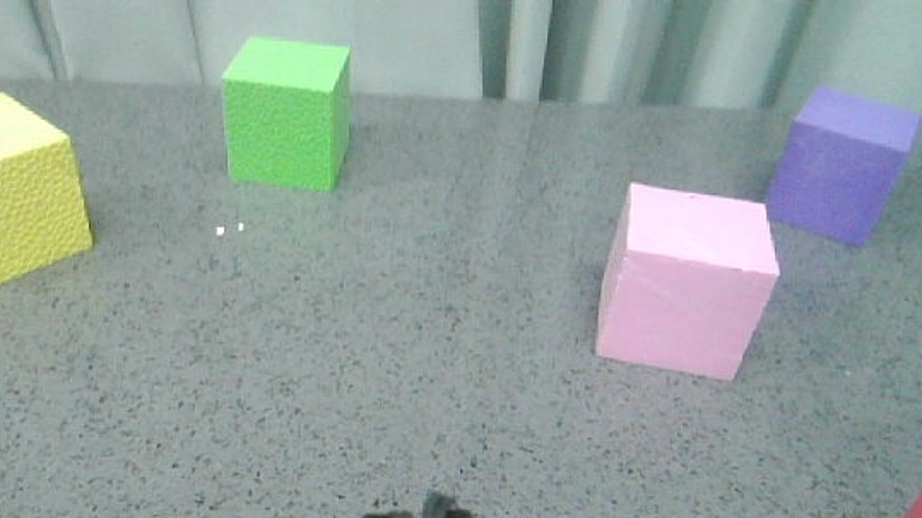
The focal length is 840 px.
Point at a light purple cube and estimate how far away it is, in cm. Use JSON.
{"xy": [849, 144], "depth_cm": 45.5}
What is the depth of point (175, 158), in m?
0.502
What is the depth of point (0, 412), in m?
0.336
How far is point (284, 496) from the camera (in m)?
0.312
